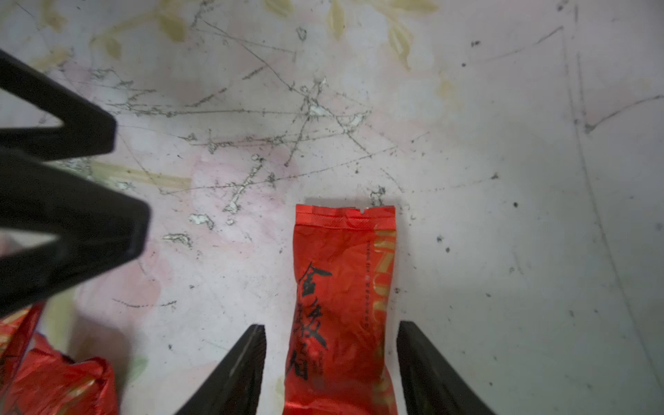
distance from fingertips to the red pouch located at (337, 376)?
1.9 cm.
